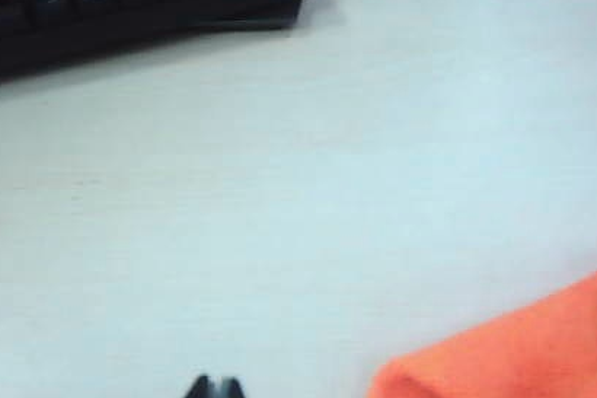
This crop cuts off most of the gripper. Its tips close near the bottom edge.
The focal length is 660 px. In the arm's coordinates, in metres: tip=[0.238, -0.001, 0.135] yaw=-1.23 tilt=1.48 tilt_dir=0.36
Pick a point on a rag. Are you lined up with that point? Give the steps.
Rag: at (575, 368)
Where the gripper would land if lowered vertically: below the picture
Gap right in the picture ≈ 0.090 m
Gap up in the picture ≈ 0.072 m
Picture right, in the arm's axes = (cos(yaw), sin(yaw)) = (cos(-1.23), sin(-1.23)) = (0.334, -0.942)
Picture up, in the arm's axes = (-sin(yaw), cos(yaw)) = (0.942, 0.334)
Move = gap right × picture right + gap up × picture up = 0.090 × (0.334, -0.942) + 0.072 × (0.942, 0.334) = (0.098, -0.061) m
New position = tip + move = (0.238, -0.001) + (0.098, -0.061) = (0.336, -0.062) m
Distance to move = √(0.098² + (-0.061)²) = 0.115 m
Lined up (within 0.02 m)? 0.115 ≥ 0.02, so no
